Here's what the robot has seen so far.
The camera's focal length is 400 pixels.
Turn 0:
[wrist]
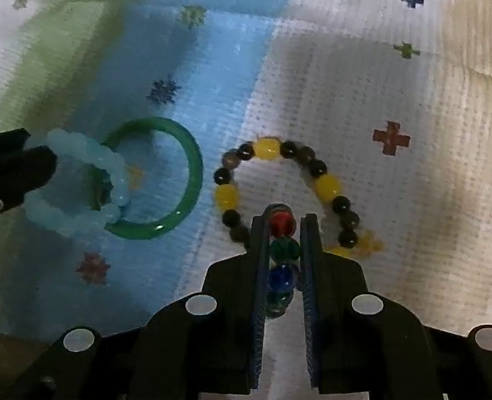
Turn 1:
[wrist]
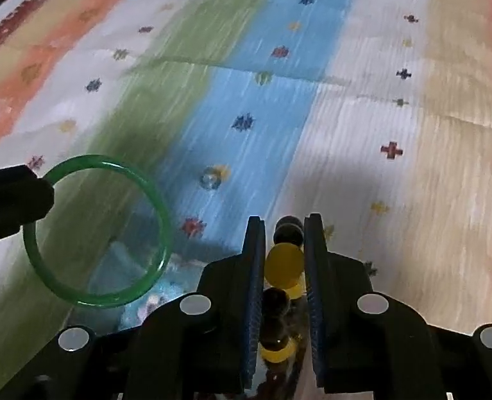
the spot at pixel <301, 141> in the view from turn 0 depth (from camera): 21.2 centimeters
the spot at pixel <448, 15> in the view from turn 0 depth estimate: 21.6 centimeters
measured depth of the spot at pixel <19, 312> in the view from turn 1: 28.2 centimeters
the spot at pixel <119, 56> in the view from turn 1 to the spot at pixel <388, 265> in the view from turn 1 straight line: 38.2 centimeters
